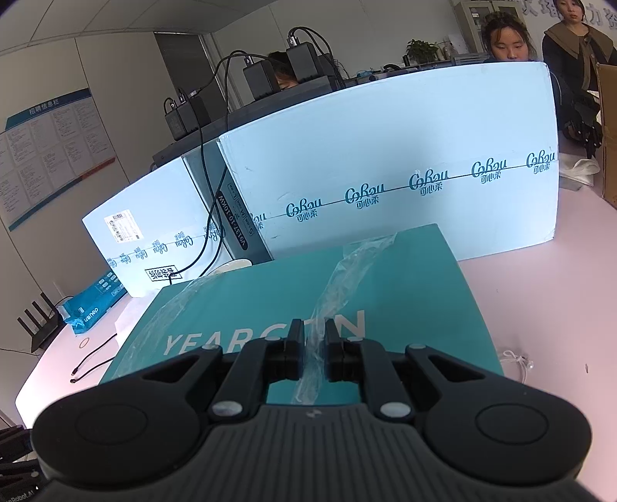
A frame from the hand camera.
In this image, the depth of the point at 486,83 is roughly 9.8 in.
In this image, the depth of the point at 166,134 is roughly 100.0 in.
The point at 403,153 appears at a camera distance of 12.8 in.
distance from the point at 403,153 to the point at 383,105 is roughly 2.5 in
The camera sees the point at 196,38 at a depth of 117.2 in.
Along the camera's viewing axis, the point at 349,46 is 117.6 in out.
